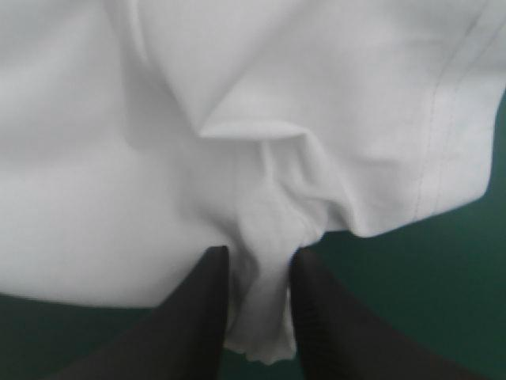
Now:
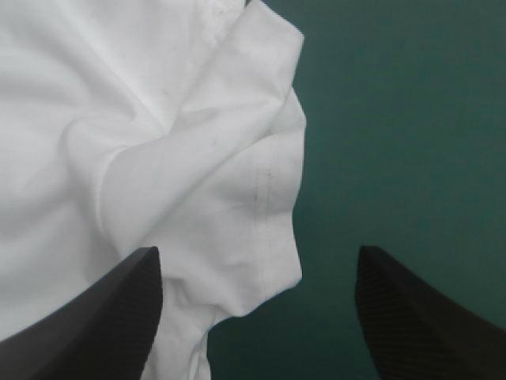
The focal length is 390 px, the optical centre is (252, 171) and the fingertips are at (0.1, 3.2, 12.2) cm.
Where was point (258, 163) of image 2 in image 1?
out of view
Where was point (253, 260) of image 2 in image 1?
[411, 159]
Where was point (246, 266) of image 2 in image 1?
[395, 166]
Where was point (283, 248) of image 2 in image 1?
[468, 144]
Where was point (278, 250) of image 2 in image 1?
[459, 146]
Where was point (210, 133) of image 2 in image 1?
out of view
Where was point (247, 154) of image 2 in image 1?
out of view
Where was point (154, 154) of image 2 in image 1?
out of view
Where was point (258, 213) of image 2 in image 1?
[452, 65]
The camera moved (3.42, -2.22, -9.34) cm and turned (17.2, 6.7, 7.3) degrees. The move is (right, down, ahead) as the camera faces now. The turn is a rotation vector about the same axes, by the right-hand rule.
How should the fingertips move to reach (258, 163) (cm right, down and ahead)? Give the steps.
In image 1: out of view, so can't triangulate
Depth ≈ 19.1 cm
Right of the camera = (x − centre x) × depth / focal length = (258 − 252) × 19.1 / 390 = 0.3 cm
Down from the camera = (y − centre y) × depth / focal length = (163 − 171) × 19.1 / 390 = -0.4 cm
From the fingertips = (right, down, depth) − fingertips = (0.3, -0.4, 19.1) − (0.1, 3.2, 12.2) = (0.2, -3.6, 6.9) cm
Between the fingers? no
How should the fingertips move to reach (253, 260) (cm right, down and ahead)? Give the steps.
In image 1: (411, 159)
Lens distortion: small
Without the rotation = (411, 159) rotated by (-17.2, -6.7, -7.3) degrees = (368, 259)
Shift in x = 368 − 253 = 115 px
Pixels from centre = 368 − 252 = 116 px
Depth = (focal length × move right − pixels from centre × move ahead) / shift = (390 × 3.42 − 116 × (-9.34)) / 115 = (1333.8 − (-1083.44)) / 115 = 2417.24 / 115 = 21.0 cm
Right of the camera = (x − centre x) × depth / focal length = (253 − 252) × 21.0 / 390 = 0.1 cm
Down from the camera = (y − centre y) × depth / focal length = (260 − 171) × 21.0 / 390 = 4.8 cm
From the fingertips = (right, down, depth) − fingertips = (0.1, 4.8, 21.0) − (0.1, 3.2, 12.2) = (0.0, 1.6, 8.8) cm
Between the fingers? no
